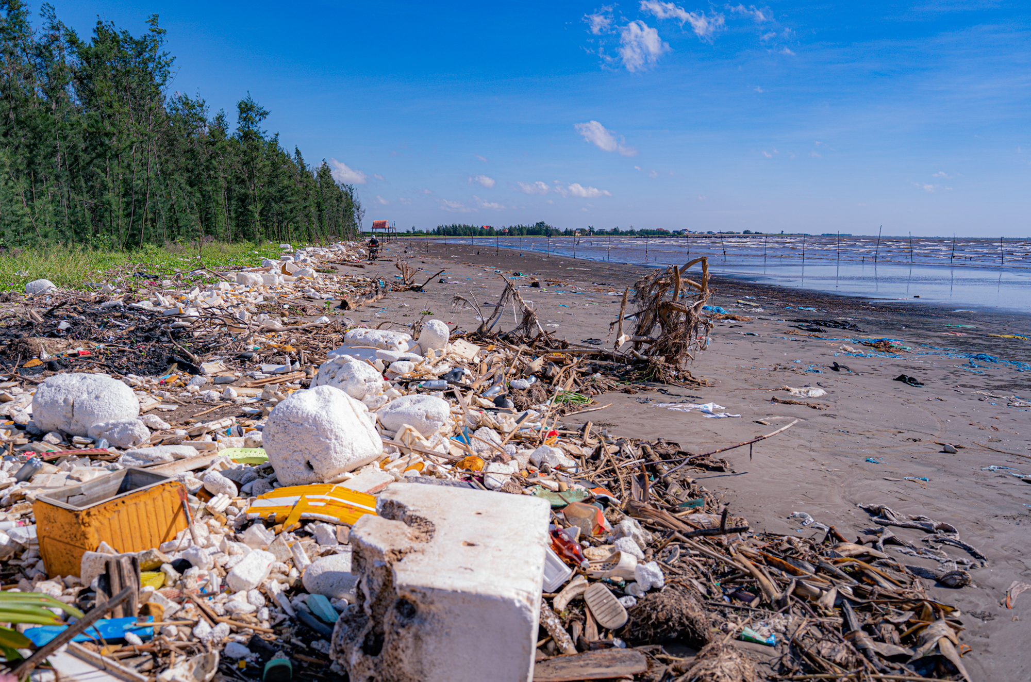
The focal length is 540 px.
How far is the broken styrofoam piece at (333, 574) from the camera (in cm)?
290.4
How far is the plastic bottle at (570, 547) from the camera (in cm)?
341.2
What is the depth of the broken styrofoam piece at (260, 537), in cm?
320.9
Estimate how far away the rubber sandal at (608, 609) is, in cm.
303.1
